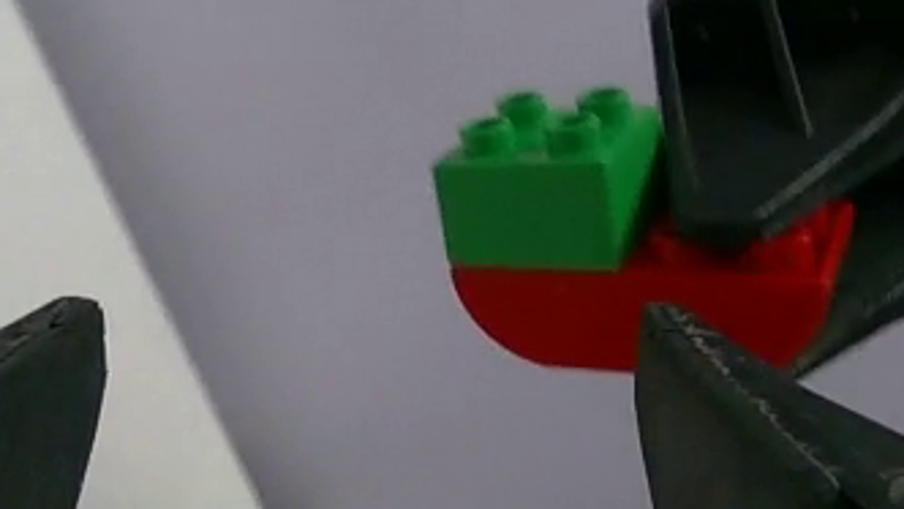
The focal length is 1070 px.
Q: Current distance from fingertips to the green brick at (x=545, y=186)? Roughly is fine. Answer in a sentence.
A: The gap between the jaw tips and the green brick at (x=545, y=186) is about 4 cm.
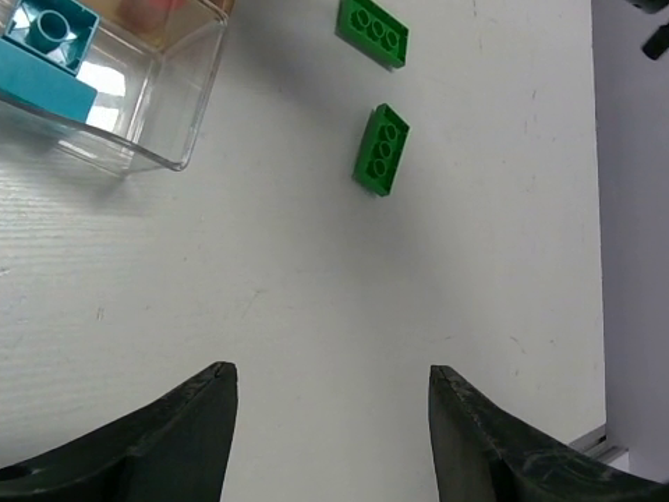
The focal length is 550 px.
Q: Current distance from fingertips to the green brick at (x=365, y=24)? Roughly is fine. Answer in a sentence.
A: The gap between the jaw tips and the green brick at (x=365, y=24) is about 35 cm.
